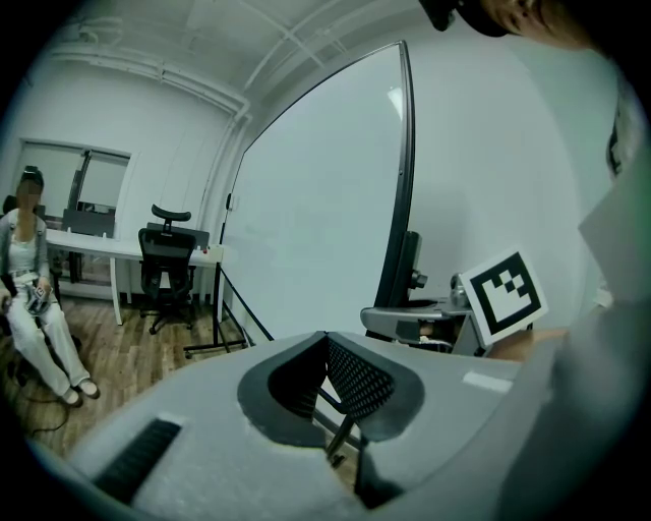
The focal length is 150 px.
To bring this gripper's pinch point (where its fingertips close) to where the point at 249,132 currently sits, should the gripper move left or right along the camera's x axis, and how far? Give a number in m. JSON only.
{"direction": "left", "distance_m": 1.246}

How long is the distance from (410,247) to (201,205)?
2398 mm

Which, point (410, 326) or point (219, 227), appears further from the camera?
point (219, 227)

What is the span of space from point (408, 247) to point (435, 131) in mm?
760

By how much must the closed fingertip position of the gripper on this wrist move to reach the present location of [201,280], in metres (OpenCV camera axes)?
(-1.746, 0.266, 1.684)

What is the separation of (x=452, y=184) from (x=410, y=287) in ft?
1.883

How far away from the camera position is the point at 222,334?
1238 mm

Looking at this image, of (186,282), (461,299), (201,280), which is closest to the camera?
(461,299)

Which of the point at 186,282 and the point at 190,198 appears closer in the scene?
the point at 186,282

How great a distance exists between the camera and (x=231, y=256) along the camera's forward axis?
2.907ft

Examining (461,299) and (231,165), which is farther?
(231,165)

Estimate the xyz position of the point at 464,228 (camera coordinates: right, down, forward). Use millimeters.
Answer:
(503, -106, 447)

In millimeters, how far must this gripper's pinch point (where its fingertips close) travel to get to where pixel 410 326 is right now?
88

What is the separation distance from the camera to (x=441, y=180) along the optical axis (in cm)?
50.0

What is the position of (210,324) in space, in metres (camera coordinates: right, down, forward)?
(-1.342, 0.769, 1.445)

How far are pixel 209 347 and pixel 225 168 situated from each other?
2266 mm

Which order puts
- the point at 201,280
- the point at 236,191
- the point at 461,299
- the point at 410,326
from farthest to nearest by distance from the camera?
the point at 201,280
the point at 236,191
the point at 410,326
the point at 461,299

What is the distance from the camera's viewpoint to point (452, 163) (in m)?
0.469

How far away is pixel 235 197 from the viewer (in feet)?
3.235

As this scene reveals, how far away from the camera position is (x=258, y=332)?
4.100 feet

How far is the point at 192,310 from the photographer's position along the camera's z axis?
1533 millimetres

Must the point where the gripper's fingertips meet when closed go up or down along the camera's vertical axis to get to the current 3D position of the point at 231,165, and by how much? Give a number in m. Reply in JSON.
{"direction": "up", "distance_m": 1.408}

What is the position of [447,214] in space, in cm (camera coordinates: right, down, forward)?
(46.0, -16.6, 48.9)

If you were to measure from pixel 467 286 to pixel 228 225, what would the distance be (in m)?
1.291

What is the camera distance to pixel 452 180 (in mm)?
474

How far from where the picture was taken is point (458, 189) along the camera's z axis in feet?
1.509

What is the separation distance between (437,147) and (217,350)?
211.5cm
